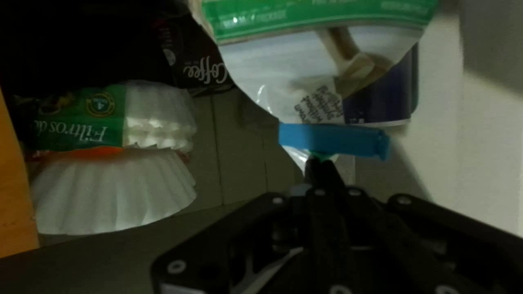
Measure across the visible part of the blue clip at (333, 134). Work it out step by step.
Physical size: about 1.5 cm
Endpoints: (332, 153), (335, 124)
Apparent size = sqrt((335 - 332)^2 + (153 - 124)^2) = 29 px
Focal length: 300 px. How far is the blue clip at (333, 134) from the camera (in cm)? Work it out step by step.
Distance from the camera = focal length * physical size / apparent size = 300 * 1.5 / 29 = 15.5 cm
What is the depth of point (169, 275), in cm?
8.1
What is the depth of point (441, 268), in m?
0.077
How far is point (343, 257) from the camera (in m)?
0.082
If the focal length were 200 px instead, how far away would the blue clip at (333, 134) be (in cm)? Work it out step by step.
Distance from the camera = focal length * physical size / apparent size = 200 * 1.5 / 29 = 10.3 cm
